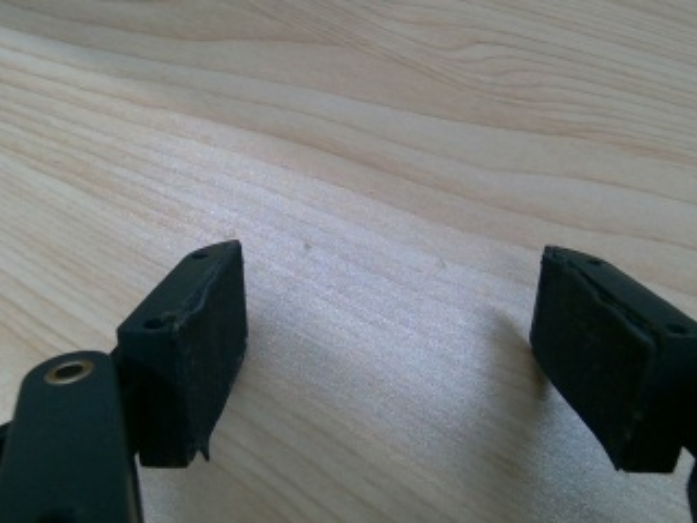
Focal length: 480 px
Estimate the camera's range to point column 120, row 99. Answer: 0.140 metres.
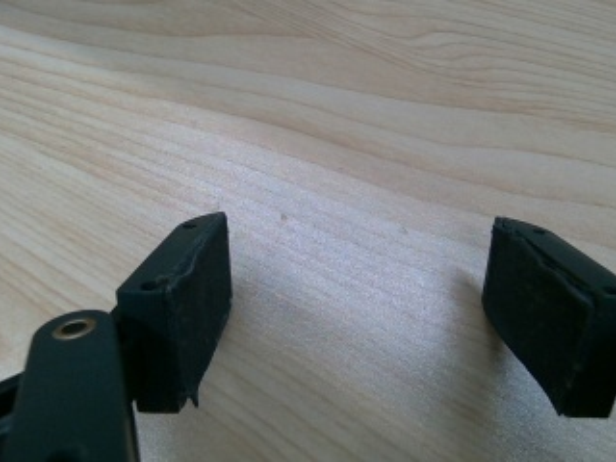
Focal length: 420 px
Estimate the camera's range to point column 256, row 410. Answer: 0.093 metres.
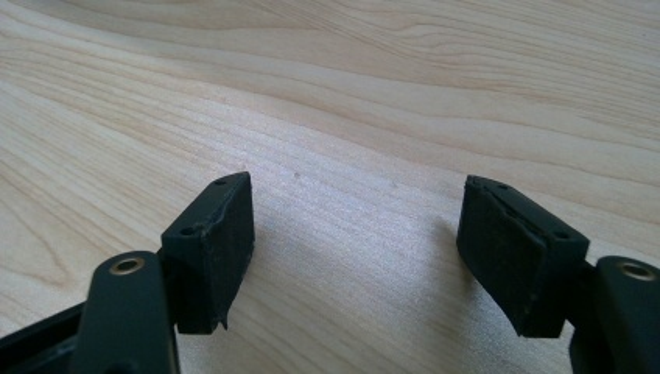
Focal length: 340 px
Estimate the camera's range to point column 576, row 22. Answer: 0.159 metres.
